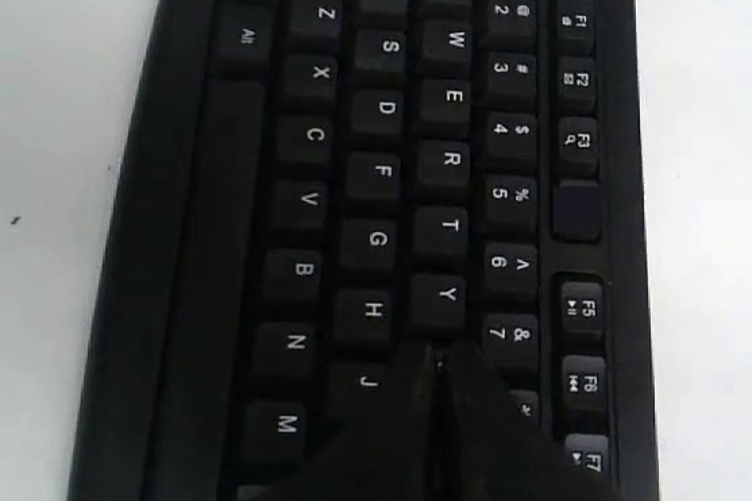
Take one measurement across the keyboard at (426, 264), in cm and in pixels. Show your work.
Actual span ≈ 14.3 cm
Edges: (104, 264), (644, 264)
Apparent span = 644 − 104 = 540 px
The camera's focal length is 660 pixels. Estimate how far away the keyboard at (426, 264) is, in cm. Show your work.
Depth = focal length × actual span / apparent span = 660 × 14.3 / 540 = 17.5 cm
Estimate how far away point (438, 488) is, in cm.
10.8
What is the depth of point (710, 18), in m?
0.226
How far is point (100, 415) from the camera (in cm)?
16.3
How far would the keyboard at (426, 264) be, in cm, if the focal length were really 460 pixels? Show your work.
Depth = focal length × actual span / apparent span = 460 × 14.3 / 540 = 12.2 cm
